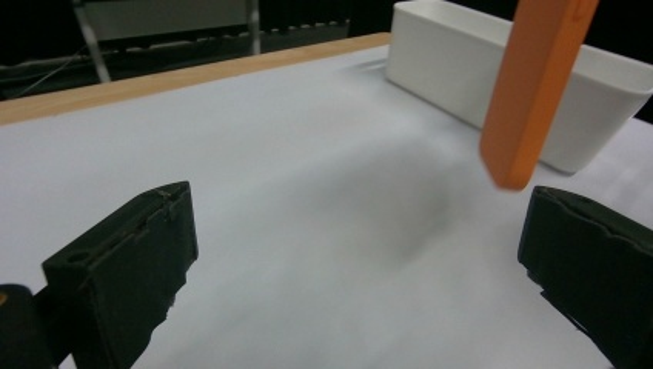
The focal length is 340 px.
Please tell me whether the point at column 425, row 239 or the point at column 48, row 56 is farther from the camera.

the point at column 48, row 56

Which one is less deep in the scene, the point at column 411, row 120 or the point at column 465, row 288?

the point at column 465, row 288

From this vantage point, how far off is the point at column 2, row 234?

22.3cm

